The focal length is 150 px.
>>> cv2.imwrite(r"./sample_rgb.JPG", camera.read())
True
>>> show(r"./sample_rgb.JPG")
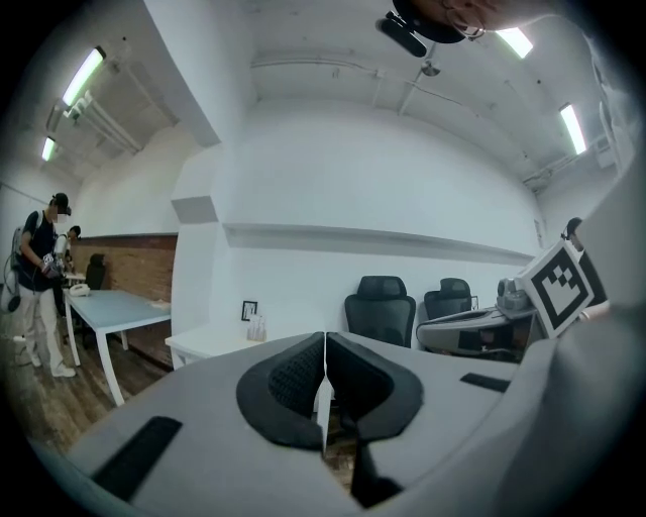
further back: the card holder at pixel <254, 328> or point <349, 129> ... Point <349, 129>.
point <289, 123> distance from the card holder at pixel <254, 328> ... 177 cm.
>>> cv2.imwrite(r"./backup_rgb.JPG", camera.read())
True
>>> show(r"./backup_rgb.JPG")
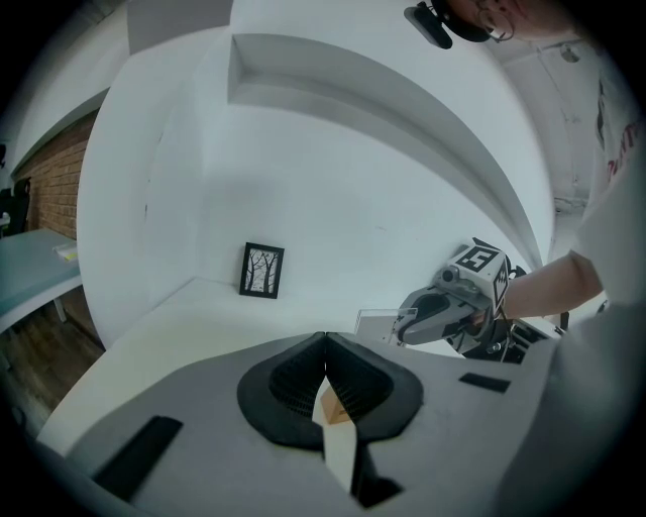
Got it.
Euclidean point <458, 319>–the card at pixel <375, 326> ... 11 cm.
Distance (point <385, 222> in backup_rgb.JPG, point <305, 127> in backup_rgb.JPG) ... 40 cm.
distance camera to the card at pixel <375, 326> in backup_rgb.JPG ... 15 cm.
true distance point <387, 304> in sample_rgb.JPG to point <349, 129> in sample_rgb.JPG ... 163 cm.
